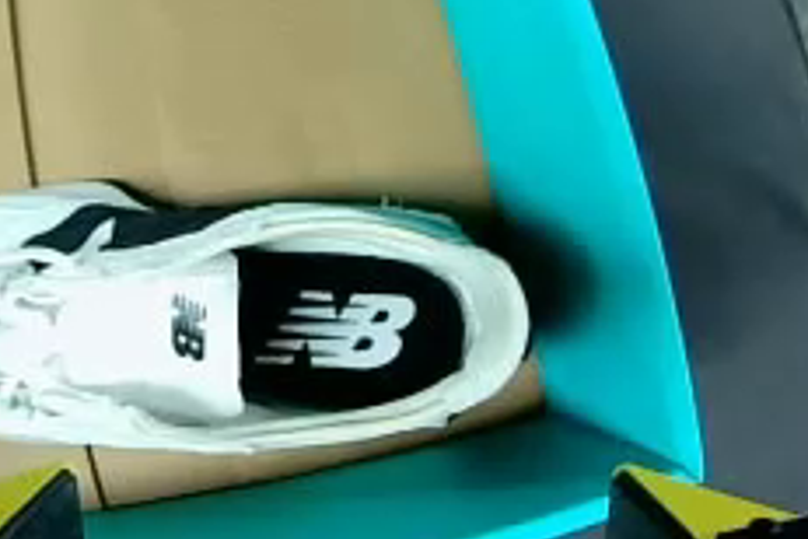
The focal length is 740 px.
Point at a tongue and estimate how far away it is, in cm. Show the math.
Position in the image: (148, 344)
Endpoints: (145, 278), (152, 411)
Size in the image = √((152 - 145)² + (411 - 278)²) = 133 px
True size ≈ 4.4 cm
Distance = focal length × true size / size in the image = 740 × 4.4 / 133 = 24.5 cm
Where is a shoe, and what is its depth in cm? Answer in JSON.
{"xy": [78, 313], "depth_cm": 23.2}
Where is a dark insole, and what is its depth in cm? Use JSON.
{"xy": [344, 330], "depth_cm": 27.9}
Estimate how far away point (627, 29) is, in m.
0.356
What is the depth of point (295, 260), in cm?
28.1
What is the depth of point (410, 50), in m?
0.342
